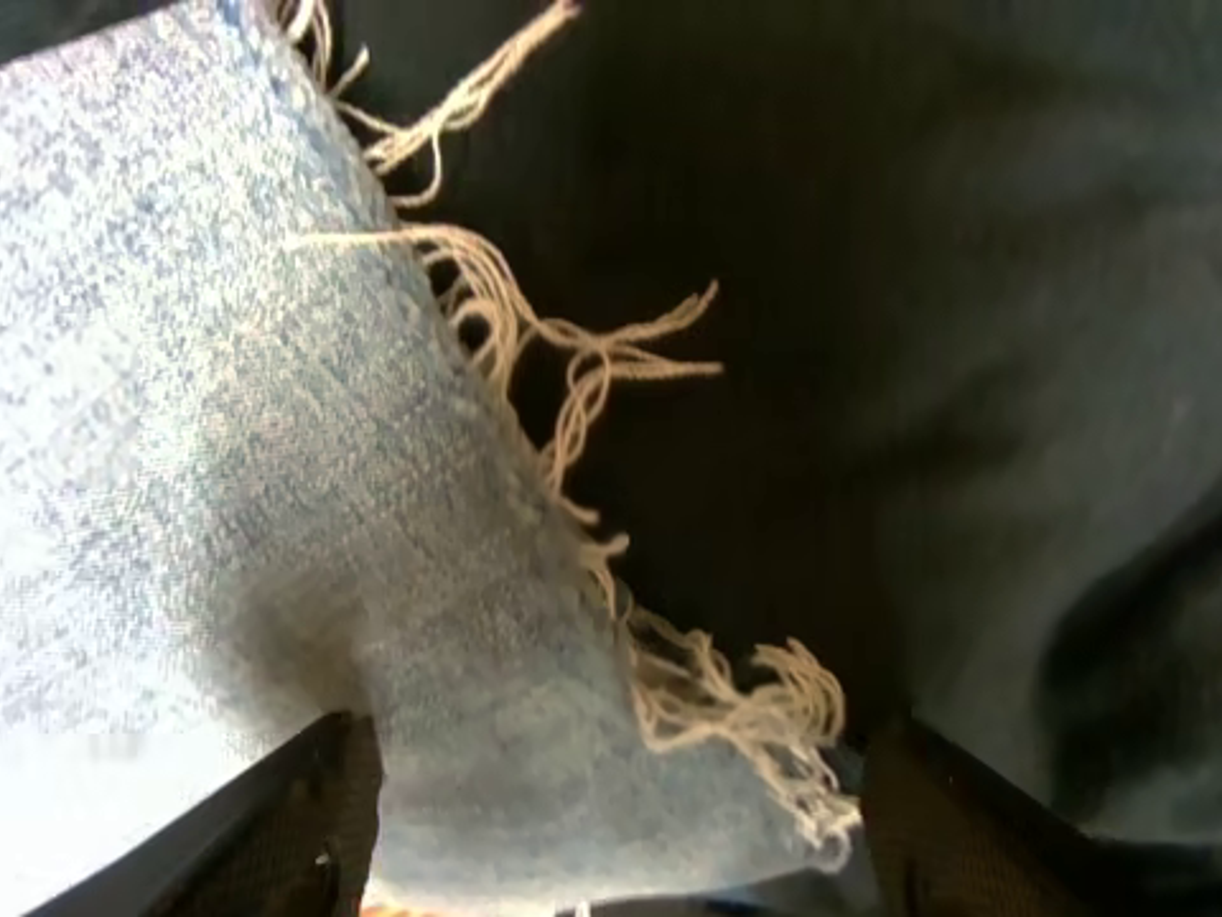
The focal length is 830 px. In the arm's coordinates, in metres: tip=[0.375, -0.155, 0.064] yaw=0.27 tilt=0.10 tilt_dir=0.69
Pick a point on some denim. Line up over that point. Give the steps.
Denim: pixel (194, 531)
Going straight down, the gripper lands at: (614, 730)
Error right in the image ≈ -0.047 m
Error up in the image ≈ 0.024 m
Image right, in the arm's axes = (cos(yaw), sin(yaw)) = (cos(0.27), sin(0.27)) = (0.964, 0.267)
Image up, in the arm's axes = (-sin(yaw), cos(yaw)) = (-0.267, 0.964)
Move = error right × image right + error up × image up = -0.047 × (0.964, 0.267) + 0.024 × (-0.267, 0.964) = (-0.052, 0.011) m
Goal = tip + move = (0.375, -0.155) + (-0.052, 0.011) = (0.323, -0.144) m
Length of the move = √((-0.052)² + 0.011²) = 0.053 m
Lined up before moving (within 0.02 m)? 0.053 ≥ 0.02, so no
